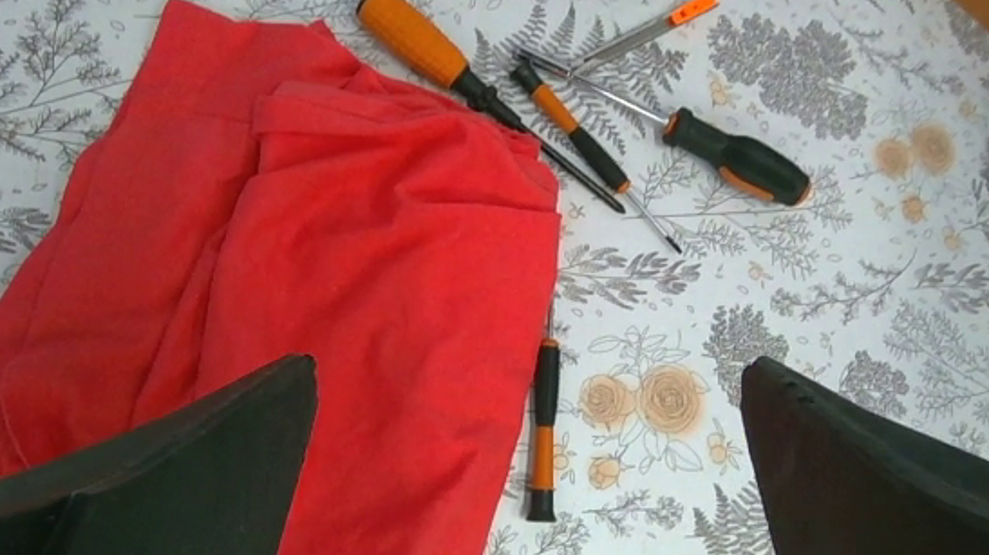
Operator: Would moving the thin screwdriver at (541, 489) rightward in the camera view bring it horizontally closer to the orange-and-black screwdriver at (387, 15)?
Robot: no
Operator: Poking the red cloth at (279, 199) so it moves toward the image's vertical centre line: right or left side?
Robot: left
